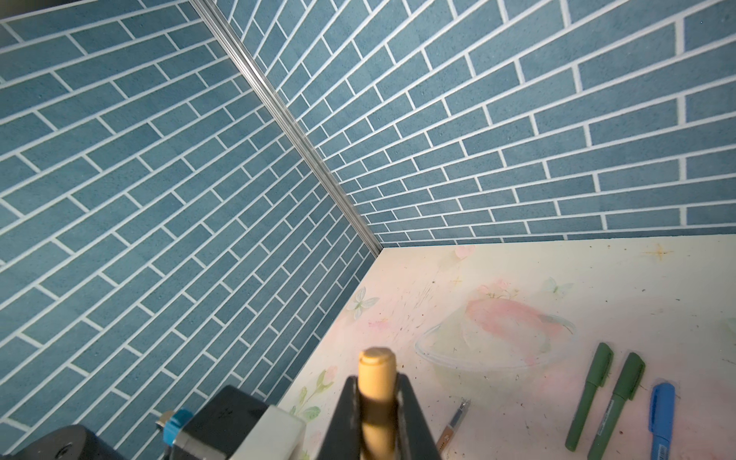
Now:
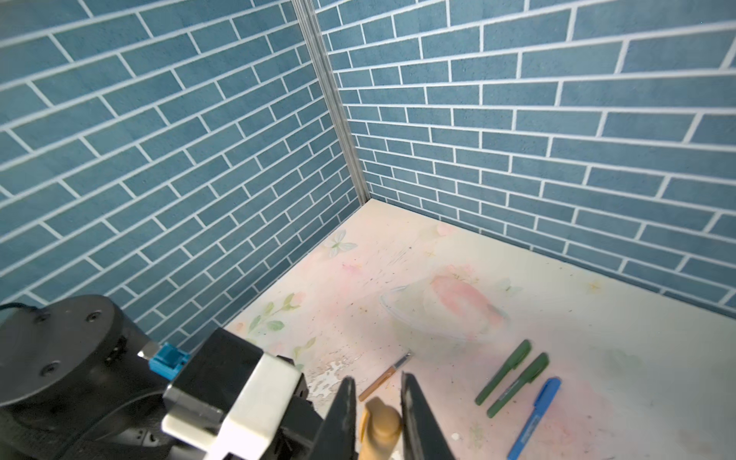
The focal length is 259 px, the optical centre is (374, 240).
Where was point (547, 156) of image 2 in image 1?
[537, 135]
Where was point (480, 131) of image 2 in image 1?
[459, 140]
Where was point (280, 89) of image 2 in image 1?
[271, 177]
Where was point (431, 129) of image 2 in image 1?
[414, 159]
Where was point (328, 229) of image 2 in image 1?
[349, 292]
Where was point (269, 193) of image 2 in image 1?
[281, 273]
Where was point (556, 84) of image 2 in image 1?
[512, 64]
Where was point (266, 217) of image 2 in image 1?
[283, 298]
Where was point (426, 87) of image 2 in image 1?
[395, 124]
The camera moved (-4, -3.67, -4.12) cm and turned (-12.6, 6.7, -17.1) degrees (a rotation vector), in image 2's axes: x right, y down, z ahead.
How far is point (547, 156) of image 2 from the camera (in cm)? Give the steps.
Match in image 1: (537, 135)
Lens distortion: small
With the camera's turn undone = (537, 135) rotated by (12.6, -6.7, 17.1) degrees = (543, 125)
Disparity in y = 125 − 156 = -31 px
Pixels from centre = 125 − 240 = -115 px
Depth = (focal length × move down − pixels from centre × move ahead) / disparity = (259 × (-3.67) − (-115) × (-4.12)) / (-31) = (-950.53 − 473.8) / (-31) = -1424.33 / (-31) = 45.9 cm
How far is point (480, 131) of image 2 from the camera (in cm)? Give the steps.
Match in image 1: (459, 140)
Lens distortion: small
With the camera's turn undone = (459, 140) rotated by (12.6, -6.7, 17.1) degrees = (470, 102)
Disparity in y = 102 − 131 = -29 px
Pixels from centre = 102 − 240 = -138 px
Depth = (focal length × move down − pixels from centre × move ahead) / disparity = (259 × (-3.67) − (-138) × (-4.12)) / (-29) = (-950.53 − 568.56) / (-29) = -1519.09 / (-29) = 52.4 cm
